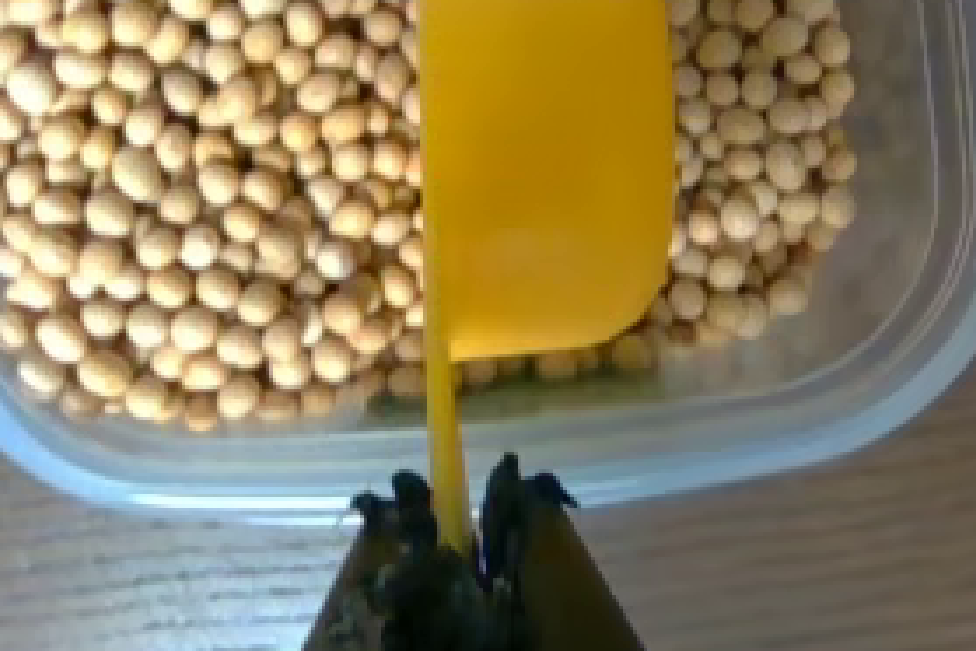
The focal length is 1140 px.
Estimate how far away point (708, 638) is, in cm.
22.9
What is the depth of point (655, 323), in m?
0.18
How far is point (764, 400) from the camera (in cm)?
16.5
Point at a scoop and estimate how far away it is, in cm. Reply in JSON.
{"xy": [547, 64], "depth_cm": 14.3}
